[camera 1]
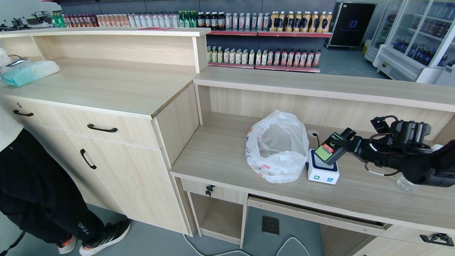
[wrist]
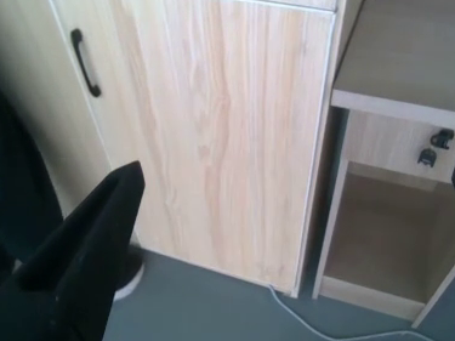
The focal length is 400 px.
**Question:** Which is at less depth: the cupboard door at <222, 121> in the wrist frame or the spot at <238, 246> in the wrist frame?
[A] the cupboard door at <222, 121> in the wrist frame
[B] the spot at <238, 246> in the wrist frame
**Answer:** [A] the cupboard door at <222, 121> in the wrist frame

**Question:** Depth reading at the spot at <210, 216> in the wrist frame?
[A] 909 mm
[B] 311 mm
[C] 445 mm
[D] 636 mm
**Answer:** [A] 909 mm

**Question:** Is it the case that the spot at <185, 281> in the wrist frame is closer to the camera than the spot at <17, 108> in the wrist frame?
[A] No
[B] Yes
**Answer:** [A] No

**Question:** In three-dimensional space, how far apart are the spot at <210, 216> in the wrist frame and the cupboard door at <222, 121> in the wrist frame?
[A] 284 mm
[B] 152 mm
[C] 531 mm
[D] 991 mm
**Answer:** [A] 284 mm

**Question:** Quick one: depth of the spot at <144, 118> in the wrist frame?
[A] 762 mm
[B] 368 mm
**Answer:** [A] 762 mm

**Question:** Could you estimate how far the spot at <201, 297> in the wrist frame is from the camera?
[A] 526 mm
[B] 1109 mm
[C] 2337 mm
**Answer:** [B] 1109 mm

